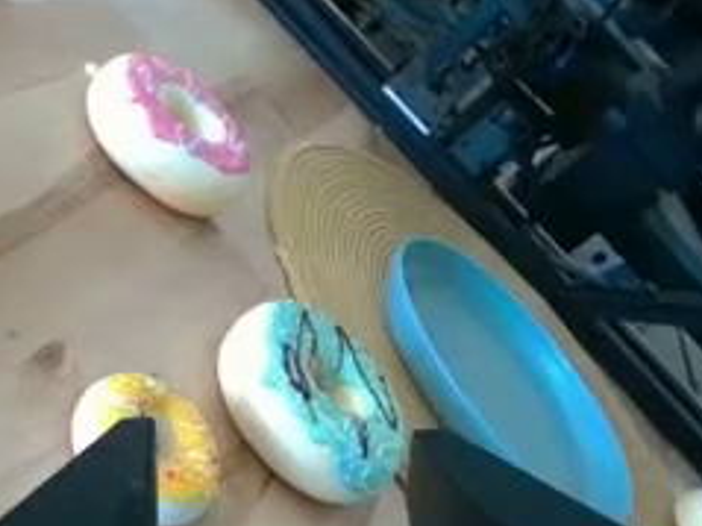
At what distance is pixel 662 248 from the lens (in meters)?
1.200

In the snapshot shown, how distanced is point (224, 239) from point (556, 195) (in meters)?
0.840

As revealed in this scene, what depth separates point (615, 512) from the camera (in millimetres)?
558

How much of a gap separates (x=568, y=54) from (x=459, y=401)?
330mm

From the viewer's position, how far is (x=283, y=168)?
55.9 cm

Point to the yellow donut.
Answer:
(174, 445)

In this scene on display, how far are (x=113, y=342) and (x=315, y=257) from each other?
0.648 ft

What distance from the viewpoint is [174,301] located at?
1.180ft

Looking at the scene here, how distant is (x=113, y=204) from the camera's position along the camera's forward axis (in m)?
0.374

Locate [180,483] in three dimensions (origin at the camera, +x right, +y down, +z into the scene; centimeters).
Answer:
(-5.2, 6.7, 28.3)

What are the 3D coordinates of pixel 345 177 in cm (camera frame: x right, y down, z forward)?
(-0.6, -5.5, 63.0)

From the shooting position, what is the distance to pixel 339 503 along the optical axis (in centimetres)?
35.1

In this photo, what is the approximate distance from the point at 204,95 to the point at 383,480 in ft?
0.655

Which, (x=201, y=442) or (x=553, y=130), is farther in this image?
(x=553, y=130)

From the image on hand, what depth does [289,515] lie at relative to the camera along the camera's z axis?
1.070ft

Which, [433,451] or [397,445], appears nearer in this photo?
[433,451]

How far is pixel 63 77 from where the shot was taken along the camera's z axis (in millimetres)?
423

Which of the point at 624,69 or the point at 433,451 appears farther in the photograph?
the point at 624,69

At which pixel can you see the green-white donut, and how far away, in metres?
(312,401), 0.349 metres
